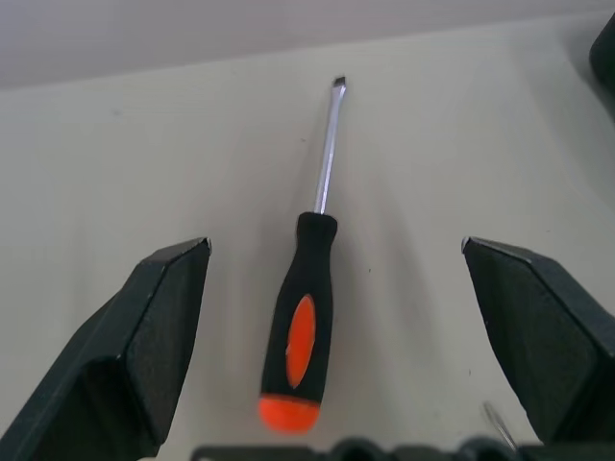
[INFO] point-to-point distance the surface at (581, 416)–the orange-and-black screwdriver near (305, 317): 3 inches
[INFO] measured depth of the orange-and-black screwdriver near (305, 317): 5 inches
[INFO] lens-to-surface at (184, 342) distance: 3 inches
[INFO] the surface at (331, 317) camera range: 6 inches
[INFO] sensor-to-surface at (519, 286) distance: 3 inches
[INFO] further back: the surface at (594, 65) or the surface at (133, 332): the surface at (594, 65)
